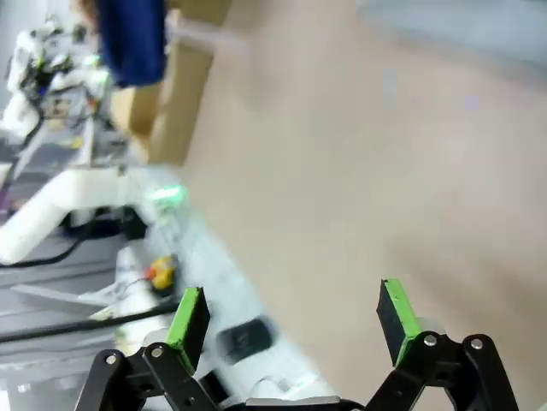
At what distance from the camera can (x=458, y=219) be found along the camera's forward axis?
0.25 metres

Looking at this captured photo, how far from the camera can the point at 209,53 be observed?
1.714 feet

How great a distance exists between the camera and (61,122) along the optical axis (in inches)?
96.08

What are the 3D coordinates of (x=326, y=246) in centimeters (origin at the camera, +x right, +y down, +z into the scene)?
(6.4, 4.2, 36.8)

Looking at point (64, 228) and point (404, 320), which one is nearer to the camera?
point (404, 320)

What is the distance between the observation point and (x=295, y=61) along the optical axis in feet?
1.26

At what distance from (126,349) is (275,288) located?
115.8cm

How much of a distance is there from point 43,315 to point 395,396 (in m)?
3.44

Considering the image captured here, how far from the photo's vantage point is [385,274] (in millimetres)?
310

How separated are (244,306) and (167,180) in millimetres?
465

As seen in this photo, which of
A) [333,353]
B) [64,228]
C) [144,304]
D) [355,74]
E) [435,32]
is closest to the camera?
[435,32]

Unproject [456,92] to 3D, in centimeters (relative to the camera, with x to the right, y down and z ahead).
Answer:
(16.8, -10.8, 23.7)

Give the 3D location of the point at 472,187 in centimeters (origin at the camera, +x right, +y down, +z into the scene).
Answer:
(17.6, -2.1, 23.8)

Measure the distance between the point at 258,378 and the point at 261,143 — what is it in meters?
0.55

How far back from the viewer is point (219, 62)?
0.52 metres

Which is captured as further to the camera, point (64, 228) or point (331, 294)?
point (64, 228)

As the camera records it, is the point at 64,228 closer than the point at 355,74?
No

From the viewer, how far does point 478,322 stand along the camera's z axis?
0.768ft

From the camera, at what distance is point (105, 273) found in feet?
10.83

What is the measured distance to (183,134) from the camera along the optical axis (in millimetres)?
592

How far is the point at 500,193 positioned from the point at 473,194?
1.04 inches

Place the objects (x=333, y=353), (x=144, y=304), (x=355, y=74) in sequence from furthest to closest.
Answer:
(x=144, y=304), (x=333, y=353), (x=355, y=74)

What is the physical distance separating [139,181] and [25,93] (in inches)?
18.61
